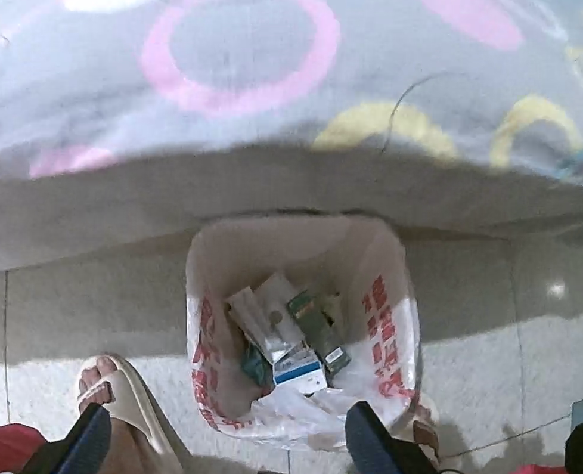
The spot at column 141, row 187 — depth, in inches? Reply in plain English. The spot at column 141, row 187 lies at roughly 8.3 inches from the camera.
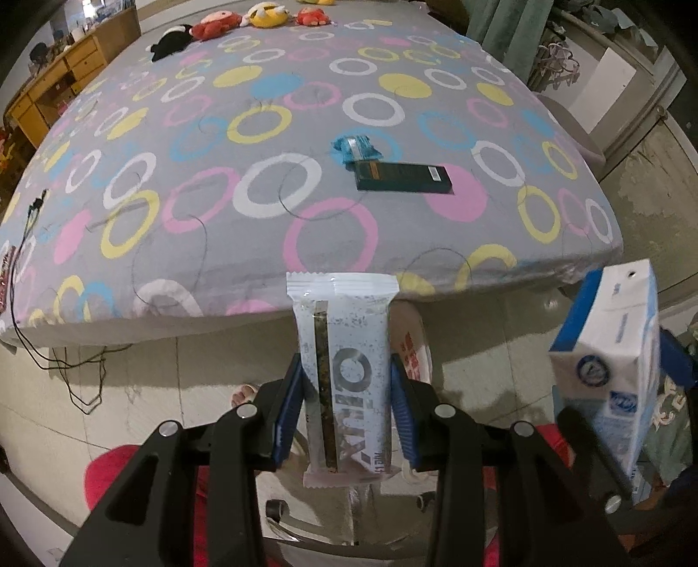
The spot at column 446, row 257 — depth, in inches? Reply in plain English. The spot at column 446, row 257 lies at roughly 11.2 inches from the camera.
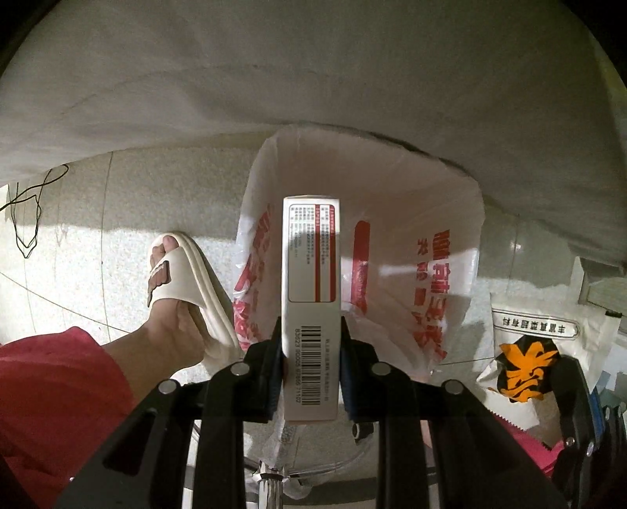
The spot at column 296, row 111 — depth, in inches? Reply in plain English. The spot at column 296, row 111 lies at roughly 4.9 inches from the camera.
